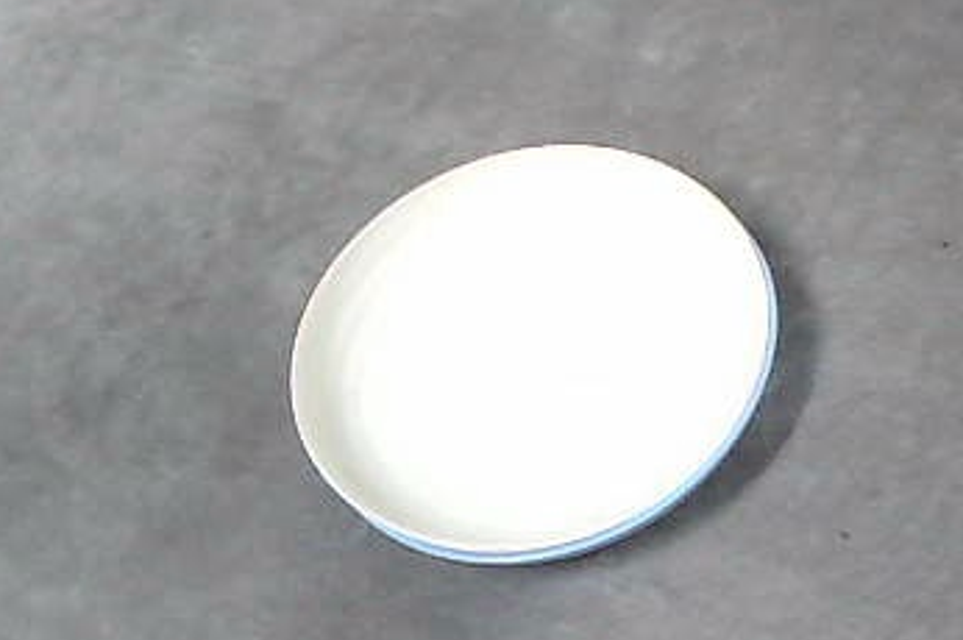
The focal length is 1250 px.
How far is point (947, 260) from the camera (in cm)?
50.4
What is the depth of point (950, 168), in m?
0.529
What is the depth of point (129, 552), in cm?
55.6
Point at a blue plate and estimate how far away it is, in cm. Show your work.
Pixel: (758, 365)
Edge pixels: (367, 519), (701, 184)
Apparent span = sqrt((701 - 367)**2 + (519 - 184)**2) = 473 px
Real span ~ 19.7 cm
Depth = focal length * real span / apparent span = 1250 * 19.7 / 473 = 52.1 cm
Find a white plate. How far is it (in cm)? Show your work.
Pixel: (527, 346)
Edge pixels: (367, 519), (702, 185)
Apparent span = sqrt((702 - 367)**2 + (519 - 185)**2) = 473 px
Real span ~ 19.7 cm
Depth = focal length * real span / apparent span = 1250 * 19.7 / 473 = 52.1 cm
